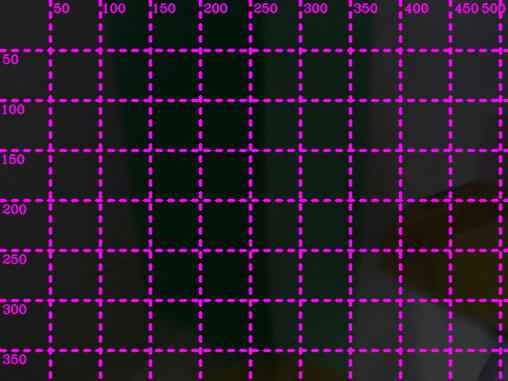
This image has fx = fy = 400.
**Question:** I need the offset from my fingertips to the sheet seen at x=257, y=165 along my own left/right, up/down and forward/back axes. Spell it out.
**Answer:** zero centimetres to the left, five centimetres up and zero centimetres forward

